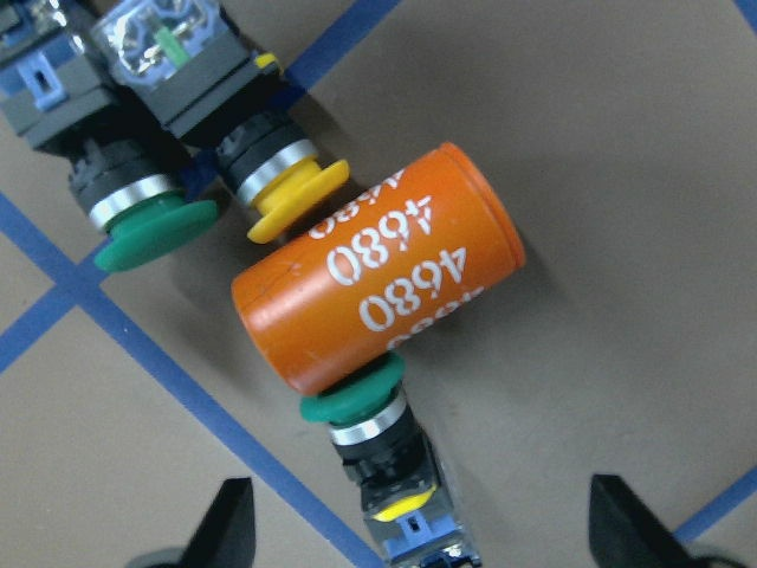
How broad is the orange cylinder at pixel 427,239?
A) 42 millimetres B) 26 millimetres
A
